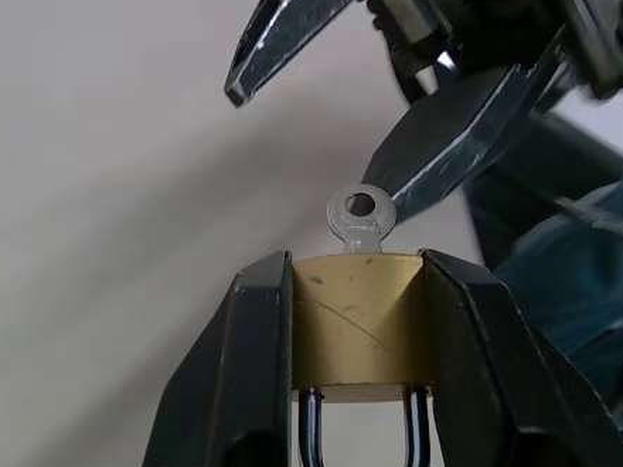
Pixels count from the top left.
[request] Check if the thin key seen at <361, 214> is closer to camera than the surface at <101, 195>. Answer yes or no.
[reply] Yes
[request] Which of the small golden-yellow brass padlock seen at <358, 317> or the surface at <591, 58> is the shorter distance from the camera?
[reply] The small golden-yellow brass padlock seen at <358, 317> is in front.
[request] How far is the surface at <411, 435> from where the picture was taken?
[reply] Looks like 0.080 meters.
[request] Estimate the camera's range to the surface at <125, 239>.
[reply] Roughly 0.229 meters from the viewpoint.
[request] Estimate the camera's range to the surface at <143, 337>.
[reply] The surface at <143, 337> sits about 0.202 meters away.
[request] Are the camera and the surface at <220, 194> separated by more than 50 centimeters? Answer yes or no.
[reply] No
